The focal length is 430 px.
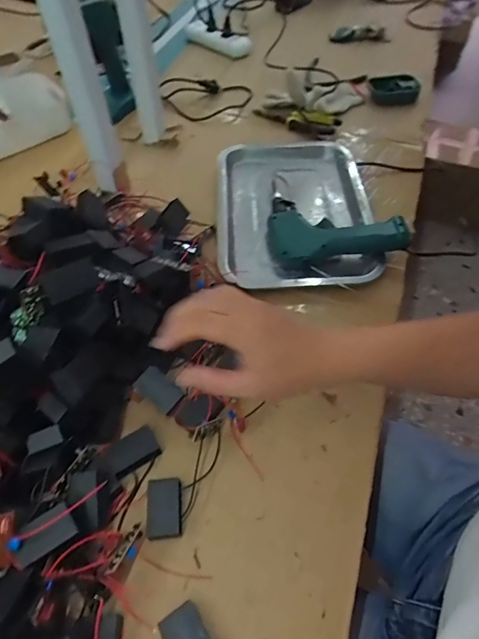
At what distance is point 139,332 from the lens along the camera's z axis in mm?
462

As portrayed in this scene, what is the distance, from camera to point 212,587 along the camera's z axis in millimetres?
356

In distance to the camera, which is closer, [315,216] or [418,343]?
[418,343]

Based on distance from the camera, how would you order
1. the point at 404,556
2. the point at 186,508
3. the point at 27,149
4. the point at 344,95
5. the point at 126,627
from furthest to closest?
1. the point at 344,95
2. the point at 27,149
3. the point at 404,556
4. the point at 186,508
5. the point at 126,627

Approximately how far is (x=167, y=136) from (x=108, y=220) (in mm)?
290

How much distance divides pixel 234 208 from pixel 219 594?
484 mm

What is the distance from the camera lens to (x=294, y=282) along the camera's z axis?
526 millimetres

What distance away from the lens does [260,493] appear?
0.397m

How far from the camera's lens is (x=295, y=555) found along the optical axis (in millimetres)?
366

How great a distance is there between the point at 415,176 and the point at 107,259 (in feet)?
1.628

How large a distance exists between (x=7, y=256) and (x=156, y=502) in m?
0.279

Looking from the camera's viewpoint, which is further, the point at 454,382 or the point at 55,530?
the point at 454,382

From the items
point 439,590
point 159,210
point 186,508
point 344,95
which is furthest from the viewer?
point 344,95

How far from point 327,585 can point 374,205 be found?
51.7 centimetres

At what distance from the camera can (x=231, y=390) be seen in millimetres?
327

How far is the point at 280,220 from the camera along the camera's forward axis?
0.579m

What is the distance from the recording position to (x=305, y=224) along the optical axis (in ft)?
1.857

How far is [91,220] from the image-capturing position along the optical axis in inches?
19.84

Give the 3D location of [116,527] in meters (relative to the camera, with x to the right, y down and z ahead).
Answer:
(-0.108, 0.184, 0.378)

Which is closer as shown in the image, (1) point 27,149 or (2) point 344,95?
(1) point 27,149

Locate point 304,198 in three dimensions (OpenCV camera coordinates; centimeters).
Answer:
(9.7, -18.0, 63.6)

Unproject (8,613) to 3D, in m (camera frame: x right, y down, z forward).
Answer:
(-0.157, 0.200, 0.290)

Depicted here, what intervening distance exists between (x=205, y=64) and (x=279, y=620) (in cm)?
111.0
